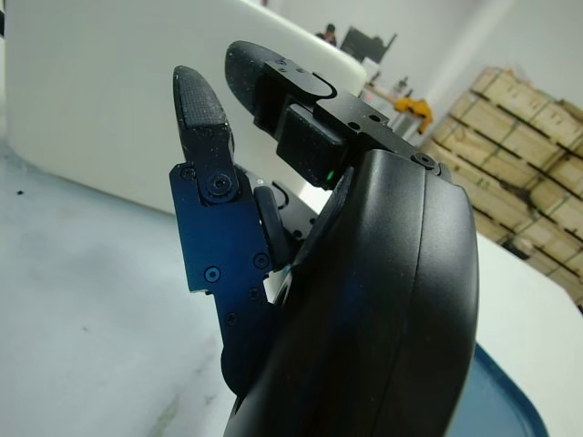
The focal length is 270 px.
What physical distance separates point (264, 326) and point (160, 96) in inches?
8.98

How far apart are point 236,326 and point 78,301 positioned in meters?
0.20

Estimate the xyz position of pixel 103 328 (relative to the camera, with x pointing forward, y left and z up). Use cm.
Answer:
(19.9, 13.1, -8.4)

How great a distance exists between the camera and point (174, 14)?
200mm

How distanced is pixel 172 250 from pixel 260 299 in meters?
0.22

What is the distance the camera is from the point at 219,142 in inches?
3.15

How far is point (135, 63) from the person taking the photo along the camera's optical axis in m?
0.22

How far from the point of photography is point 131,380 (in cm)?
18.5

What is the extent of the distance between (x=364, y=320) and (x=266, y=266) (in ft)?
0.10

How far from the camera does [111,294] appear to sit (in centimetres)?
21.8

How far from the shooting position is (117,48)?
0.21m

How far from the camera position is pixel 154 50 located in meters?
0.21

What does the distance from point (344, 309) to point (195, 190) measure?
0.05 meters

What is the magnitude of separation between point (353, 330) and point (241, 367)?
0.03m

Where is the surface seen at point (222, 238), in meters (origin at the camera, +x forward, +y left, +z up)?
(0.074, 0.016, -0.007)

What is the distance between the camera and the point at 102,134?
254 millimetres

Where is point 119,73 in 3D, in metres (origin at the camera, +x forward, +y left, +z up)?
(0.223, 0.133, 0.115)

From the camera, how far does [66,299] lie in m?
0.20
